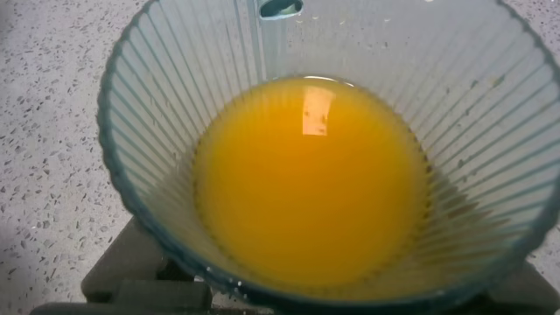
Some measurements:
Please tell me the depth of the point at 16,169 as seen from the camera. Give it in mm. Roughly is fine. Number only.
165
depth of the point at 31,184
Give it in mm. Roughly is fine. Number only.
160
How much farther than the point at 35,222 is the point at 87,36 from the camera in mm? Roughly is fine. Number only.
70
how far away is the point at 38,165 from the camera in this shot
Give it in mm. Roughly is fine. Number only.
166
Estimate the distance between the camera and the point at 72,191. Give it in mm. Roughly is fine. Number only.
158
